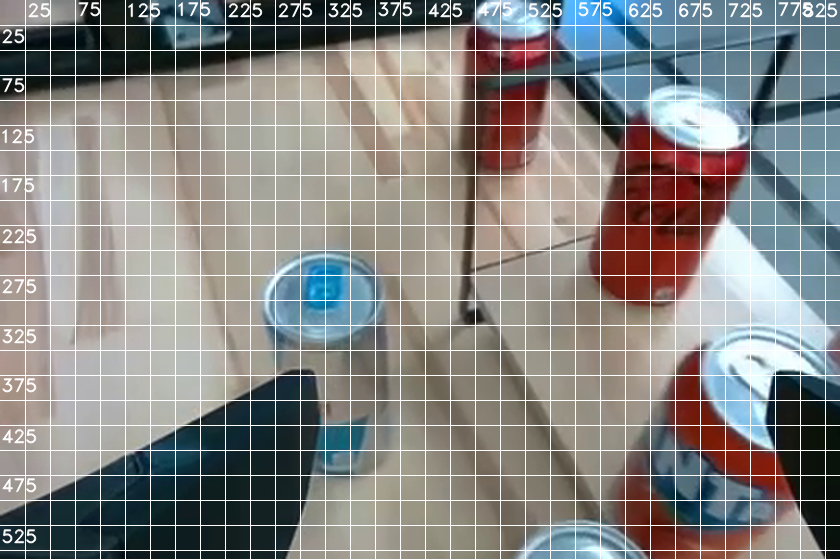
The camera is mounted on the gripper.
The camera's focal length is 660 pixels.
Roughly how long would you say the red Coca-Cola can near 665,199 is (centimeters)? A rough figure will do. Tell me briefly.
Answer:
About 13 centimetres.
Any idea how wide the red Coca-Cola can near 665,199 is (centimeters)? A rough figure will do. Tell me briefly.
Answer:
Best guess: 6 centimetres.
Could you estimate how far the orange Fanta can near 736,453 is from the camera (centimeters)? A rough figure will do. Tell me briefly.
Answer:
Depth: 23 centimetres.
